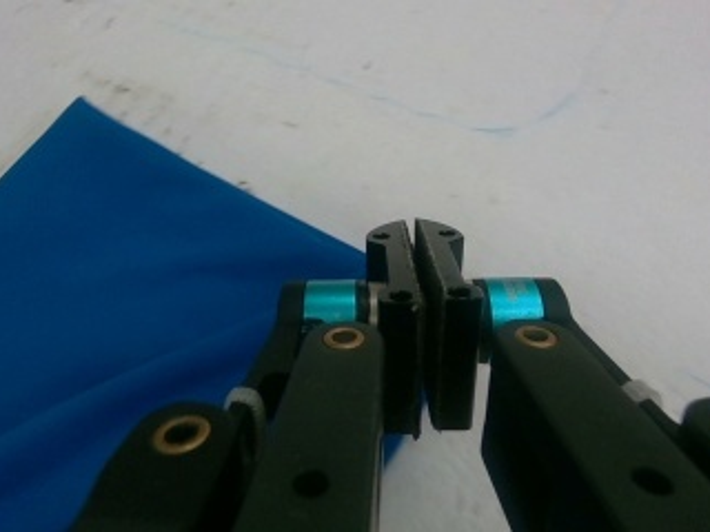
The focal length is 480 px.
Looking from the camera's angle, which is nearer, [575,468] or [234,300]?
[575,468]

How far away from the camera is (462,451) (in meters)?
0.12

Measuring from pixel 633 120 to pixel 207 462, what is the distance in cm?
17.1

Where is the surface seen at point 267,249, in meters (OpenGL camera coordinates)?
(-0.028, 0.005, -0.153)

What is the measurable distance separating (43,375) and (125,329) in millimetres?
27

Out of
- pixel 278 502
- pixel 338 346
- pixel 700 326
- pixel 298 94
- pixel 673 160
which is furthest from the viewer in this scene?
pixel 298 94

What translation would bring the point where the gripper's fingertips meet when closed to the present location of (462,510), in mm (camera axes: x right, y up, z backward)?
(16, -54, -7)

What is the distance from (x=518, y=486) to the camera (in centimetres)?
6.8

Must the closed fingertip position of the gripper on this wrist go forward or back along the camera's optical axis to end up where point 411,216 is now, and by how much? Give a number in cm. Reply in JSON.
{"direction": "forward", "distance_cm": 4.4}

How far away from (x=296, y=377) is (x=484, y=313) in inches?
1.50

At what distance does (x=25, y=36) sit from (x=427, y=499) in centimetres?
25.6

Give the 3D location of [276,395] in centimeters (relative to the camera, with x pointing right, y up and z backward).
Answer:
(-1.2, -2.0, -7.6)

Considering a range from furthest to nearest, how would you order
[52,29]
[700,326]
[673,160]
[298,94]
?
1. [52,29]
2. [298,94]
3. [673,160]
4. [700,326]

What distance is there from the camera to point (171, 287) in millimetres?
152

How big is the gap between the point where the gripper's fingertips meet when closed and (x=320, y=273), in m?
0.04

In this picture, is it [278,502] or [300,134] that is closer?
[278,502]

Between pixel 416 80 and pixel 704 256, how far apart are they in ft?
0.37

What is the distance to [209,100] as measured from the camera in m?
0.19

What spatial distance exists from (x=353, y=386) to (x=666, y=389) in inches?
4.11

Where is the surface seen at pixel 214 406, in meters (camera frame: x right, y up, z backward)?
(-0.018, -0.018, -0.062)

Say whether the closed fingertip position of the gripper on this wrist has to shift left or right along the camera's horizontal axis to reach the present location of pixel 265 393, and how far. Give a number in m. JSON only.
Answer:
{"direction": "left", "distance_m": 0.024}

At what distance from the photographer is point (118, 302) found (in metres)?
0.15

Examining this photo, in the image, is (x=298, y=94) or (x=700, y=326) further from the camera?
(x=298, y=94)

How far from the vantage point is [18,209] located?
0.570ft

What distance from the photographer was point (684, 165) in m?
0.15

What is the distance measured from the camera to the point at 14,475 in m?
0.13

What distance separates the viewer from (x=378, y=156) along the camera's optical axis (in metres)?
0.17
